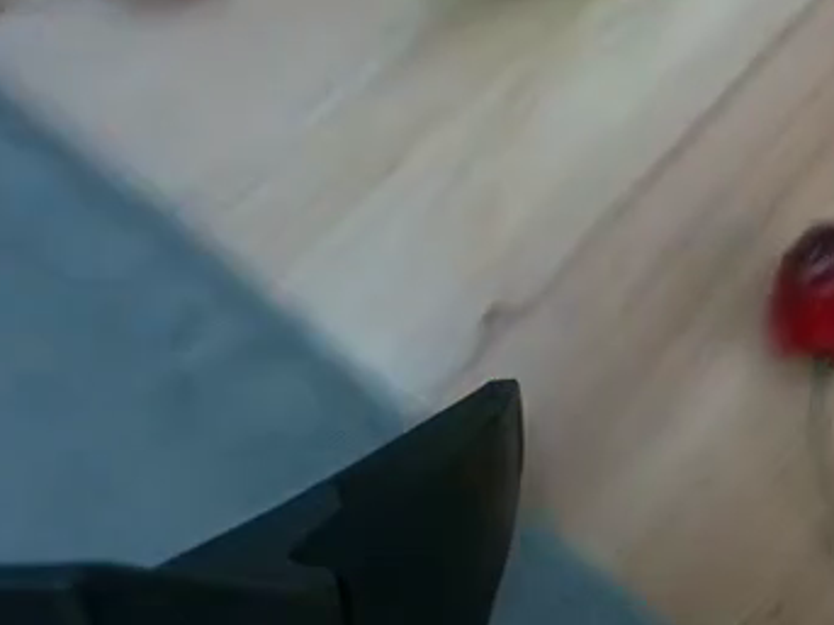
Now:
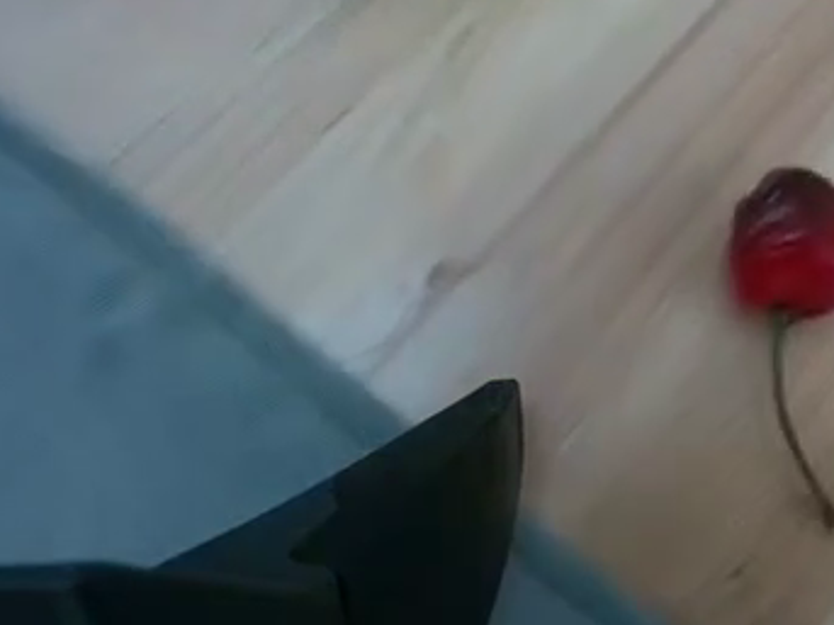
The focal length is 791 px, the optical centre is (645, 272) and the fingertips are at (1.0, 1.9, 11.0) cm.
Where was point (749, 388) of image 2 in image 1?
[790, 430]
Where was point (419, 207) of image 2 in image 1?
[474, 251]
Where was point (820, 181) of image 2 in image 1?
out of view
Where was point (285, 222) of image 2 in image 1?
[348, 262]
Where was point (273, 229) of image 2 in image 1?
[334, 268]
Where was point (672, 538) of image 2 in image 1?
[714, 577]
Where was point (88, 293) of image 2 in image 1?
[171, 330]
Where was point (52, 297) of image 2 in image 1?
[133, 336]
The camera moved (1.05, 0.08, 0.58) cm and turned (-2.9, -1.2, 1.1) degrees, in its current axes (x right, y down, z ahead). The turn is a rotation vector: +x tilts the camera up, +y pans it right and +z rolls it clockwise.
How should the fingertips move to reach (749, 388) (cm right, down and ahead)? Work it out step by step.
In image 1: (790, 430)
Lens distortion: small
Without the rotation = (790, 430) rotated by (2.9, 1.2, -1.1) degrees = (808, 386)
Disparity in x = 808 - 749 = 59 px
Pixels from centre = 808 - 645 = 163 px
Depth = (focal length × move right - pixels from centre × move ahead) / disparity = (791 × 1.05 - 163 × 0.58) / 59 = (830.55 - 94.54) / 59 = 736.01 / 59 = 12.5 cm
Right of the camera = (x - centre x) × depth / focal length = (749 - 645) × 12.5 / 791 = 1.6 cm
Down from the camera = (y - centre y) × depth / focal length = (388 - 272) × 12.5 / 791 = 1.8 cm
From the fingertips = (right, down, depth) - fingertips = (1.6, 1.8, 12.5) - (1.0, 1.9, 11.0) = (0.6, -0.1, 1.5) cm
Between the fingers? maybe
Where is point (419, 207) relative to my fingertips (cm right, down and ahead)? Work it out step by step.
In image 1: (474, 251)
Lens distortion: small
Without the rotation = (474, 251) rotated by (2.9, 1.2, -1.1) degrees = (490, 214)
Disparity in x = 490 - 419 = 71 px
Pixels from centre = 490 - 645 = -155 px
Depth = (focal length × move right - pixels from centre × move ahead) / disparity = (791 × 1.05 - (-155) × 0.58) / 71 = (830.55 - (-89.9)) / 71 = 920.45 / 71 = 13.0 cm
Right of the camera = (x - centre x) × depth / focal length = (419 - 645) × 13.0 / 791 = -3.7 cm
Down from the camera = (y - centre y) × depth / focal length = (207 - 272) × 13.0 / 791 = -1.1 cm
From the fingertips = (right, down, depth) - fingertips = (-3.7, -1.1, 13.0) - (1.0, 1.9, 11.0) = (-4.7, -3.0, 2.0) cm
Between the fingers? no
